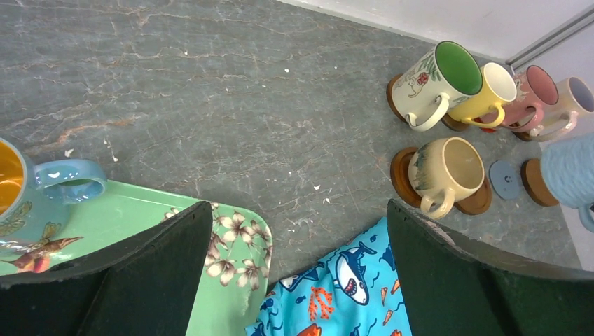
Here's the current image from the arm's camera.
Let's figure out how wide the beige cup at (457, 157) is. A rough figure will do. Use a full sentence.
The beige cup at (457, 157) has a width of 4 inches.

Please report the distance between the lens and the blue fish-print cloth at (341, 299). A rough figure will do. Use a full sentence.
The distance between the lens and the blue fish-print cloth at (341, 299) is 15 inches.

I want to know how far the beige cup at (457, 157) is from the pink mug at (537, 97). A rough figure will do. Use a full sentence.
The pink mug at (537, 97) lies at a distance from the beige cup at (457, 157) of about 9 inches.

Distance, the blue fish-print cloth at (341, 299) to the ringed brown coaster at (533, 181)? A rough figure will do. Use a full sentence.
The distance of the blue fish-print cloth at (341, 299) from the ringed brown coaster at (533, 181) is about 21 inches.

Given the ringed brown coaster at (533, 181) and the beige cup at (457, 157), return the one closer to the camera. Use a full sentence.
Checking the ringed brown coaster at (533, 181) against the beige cup at (457, 157), the one with less depth is the beige cup.

